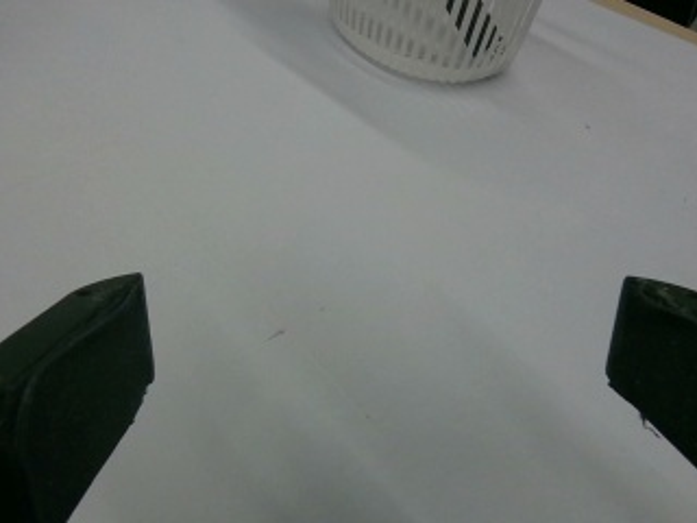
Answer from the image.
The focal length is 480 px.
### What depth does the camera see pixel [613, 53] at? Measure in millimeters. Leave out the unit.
329

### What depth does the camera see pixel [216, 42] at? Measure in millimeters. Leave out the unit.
281

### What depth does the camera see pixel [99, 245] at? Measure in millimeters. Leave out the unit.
181

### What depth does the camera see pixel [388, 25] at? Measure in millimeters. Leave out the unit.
259

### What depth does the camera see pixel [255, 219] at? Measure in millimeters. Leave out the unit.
198

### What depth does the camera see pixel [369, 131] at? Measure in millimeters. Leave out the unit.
243

